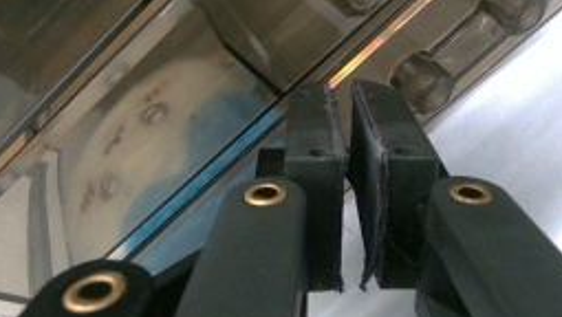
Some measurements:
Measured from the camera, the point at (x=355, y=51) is 0.096 m away.
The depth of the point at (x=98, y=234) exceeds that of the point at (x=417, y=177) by 0.020 m.
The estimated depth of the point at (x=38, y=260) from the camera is 0.103 m.
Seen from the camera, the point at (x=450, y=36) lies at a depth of 0.102 m.
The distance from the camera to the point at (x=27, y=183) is 0.090 m.
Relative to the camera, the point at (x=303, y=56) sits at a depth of 0.093 m.
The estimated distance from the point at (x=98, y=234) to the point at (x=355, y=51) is 0.063 m.
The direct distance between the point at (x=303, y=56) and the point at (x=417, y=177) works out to 0.033 m.
